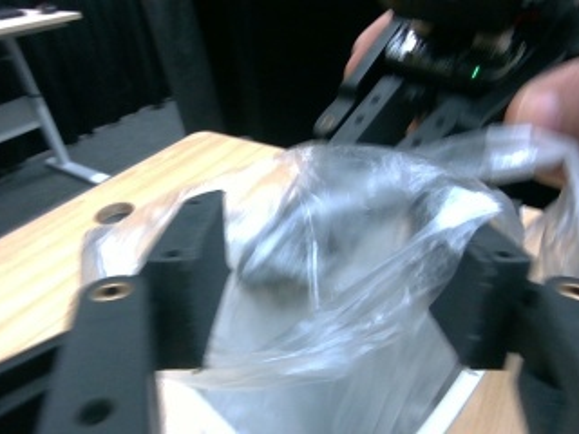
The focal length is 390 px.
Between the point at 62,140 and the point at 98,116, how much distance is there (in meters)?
0.26

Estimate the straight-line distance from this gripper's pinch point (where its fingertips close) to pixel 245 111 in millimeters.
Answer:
1527

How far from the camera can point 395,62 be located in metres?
0.15

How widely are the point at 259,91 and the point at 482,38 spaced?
141.0 cm

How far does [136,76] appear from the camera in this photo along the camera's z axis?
246.8cm

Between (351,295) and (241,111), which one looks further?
(241,111)

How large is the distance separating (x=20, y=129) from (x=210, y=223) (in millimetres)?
2192

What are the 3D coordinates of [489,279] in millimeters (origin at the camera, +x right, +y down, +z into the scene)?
(38, 12, 75)

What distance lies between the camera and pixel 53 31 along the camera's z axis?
1.99 meters

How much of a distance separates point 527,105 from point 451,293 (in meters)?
0.07

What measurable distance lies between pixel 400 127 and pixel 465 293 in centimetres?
9.4

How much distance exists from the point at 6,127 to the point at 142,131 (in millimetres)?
701

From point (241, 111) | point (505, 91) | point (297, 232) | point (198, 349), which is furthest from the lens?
point (241, 111)

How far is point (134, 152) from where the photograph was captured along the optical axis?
2.11 meters

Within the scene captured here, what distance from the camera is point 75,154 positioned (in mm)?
2133

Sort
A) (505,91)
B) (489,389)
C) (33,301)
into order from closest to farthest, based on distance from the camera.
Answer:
(505,91)
(489,389)
(33,301)

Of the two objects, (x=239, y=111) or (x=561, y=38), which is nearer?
(x=561, y=38)

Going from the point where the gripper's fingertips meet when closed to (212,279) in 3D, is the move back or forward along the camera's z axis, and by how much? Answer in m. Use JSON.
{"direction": "back", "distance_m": 0.023}

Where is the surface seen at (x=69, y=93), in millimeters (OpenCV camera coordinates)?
(-1212, -683, 2147)

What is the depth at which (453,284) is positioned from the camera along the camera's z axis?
0.289 feet

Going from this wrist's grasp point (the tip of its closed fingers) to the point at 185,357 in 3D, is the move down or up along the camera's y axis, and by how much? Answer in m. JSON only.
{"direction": "down", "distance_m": 0.022}

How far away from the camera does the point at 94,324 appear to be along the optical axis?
62mm

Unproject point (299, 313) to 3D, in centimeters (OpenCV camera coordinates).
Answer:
(0.3, 2.6, 10.7)

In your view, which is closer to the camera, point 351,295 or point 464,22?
point 351,295

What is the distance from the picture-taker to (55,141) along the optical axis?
1.95m

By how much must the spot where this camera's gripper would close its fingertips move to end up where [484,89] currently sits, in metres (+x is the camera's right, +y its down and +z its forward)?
(0.056, -0.050, 0.017)

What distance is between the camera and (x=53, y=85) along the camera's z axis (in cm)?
206.3
